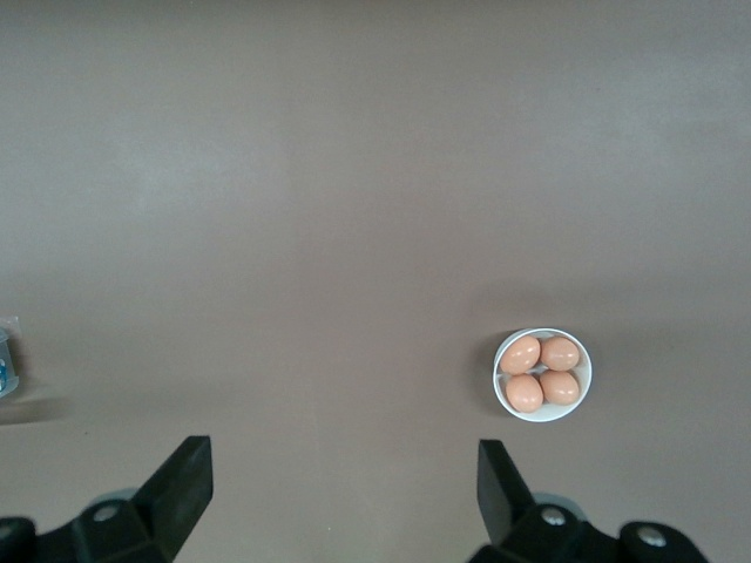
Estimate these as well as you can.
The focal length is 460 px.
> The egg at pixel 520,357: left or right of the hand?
Right.
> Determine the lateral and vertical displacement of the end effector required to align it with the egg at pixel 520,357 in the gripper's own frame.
184 mm to the right / 72 mm down.
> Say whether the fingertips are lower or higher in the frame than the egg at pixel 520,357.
Lower.
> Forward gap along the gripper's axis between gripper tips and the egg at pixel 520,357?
370 mm.
